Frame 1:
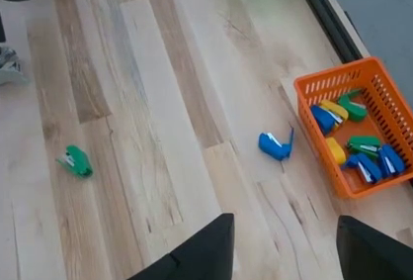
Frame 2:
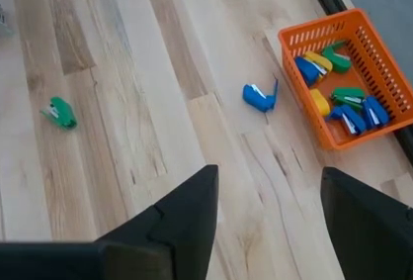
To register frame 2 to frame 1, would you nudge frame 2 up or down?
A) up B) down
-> B)
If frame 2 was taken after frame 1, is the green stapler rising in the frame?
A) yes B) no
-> A)
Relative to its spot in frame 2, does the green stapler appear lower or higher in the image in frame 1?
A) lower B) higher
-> A)
